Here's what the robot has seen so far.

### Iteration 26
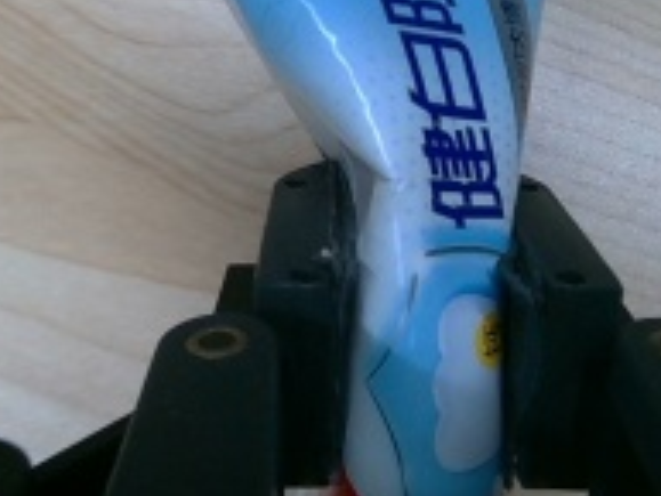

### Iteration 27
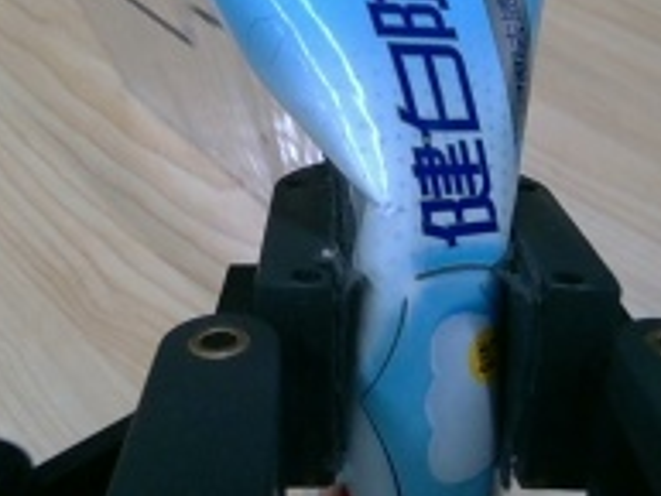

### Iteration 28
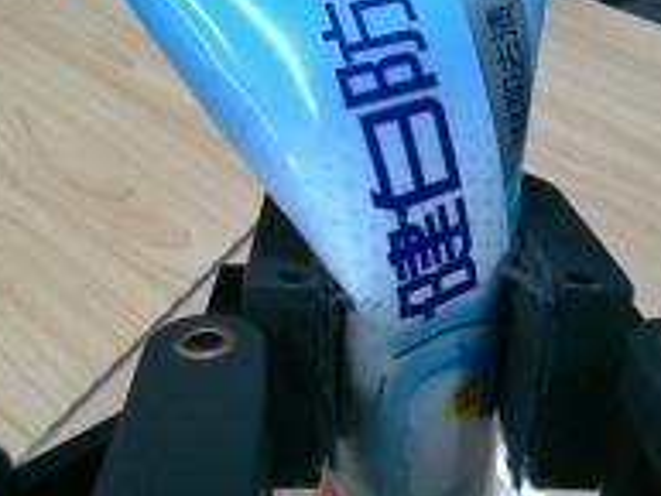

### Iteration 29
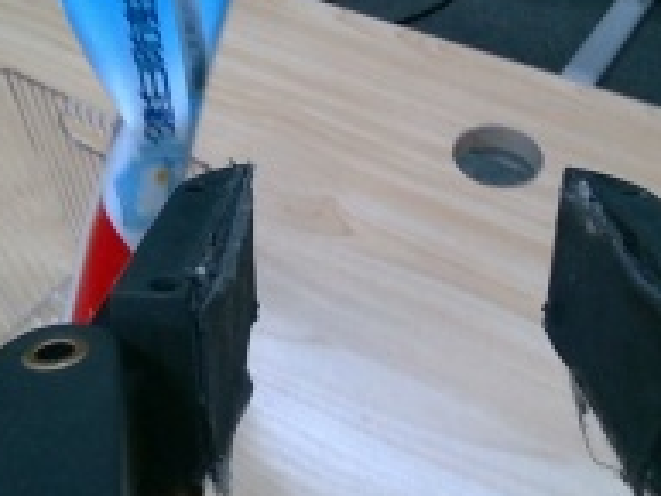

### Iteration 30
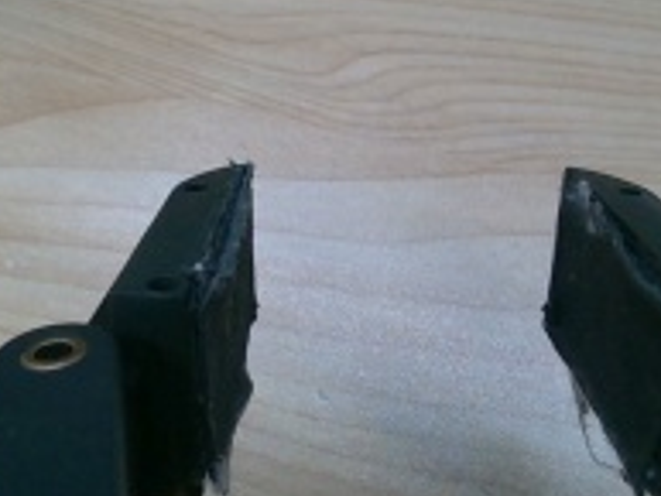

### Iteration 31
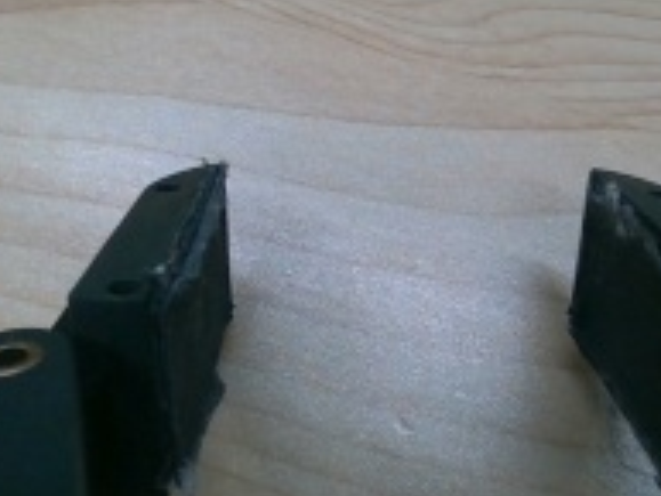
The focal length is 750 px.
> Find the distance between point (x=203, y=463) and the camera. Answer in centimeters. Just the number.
10.1
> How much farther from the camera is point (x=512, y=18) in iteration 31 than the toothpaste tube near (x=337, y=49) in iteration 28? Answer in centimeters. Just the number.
5.4
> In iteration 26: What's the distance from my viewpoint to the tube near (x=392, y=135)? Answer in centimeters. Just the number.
8.0
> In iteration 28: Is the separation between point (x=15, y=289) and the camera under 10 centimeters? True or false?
false
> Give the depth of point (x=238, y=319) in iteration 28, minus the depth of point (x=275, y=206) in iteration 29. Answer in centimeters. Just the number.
-31.0
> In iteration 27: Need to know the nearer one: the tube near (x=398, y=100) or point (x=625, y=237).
tube near (x=398, y=100)
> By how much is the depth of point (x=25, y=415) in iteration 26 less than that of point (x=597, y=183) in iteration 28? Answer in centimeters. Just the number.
17.8
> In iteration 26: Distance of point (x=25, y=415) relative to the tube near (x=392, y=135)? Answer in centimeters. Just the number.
9.0
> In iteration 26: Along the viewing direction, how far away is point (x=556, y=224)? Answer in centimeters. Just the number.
8.7
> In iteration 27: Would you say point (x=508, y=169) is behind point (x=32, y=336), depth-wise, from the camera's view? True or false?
false
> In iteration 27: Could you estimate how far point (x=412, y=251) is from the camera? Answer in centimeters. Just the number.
8.2
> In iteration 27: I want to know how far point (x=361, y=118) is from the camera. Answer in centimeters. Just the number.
8.1
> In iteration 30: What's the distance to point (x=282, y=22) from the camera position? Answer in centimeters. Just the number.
19.3
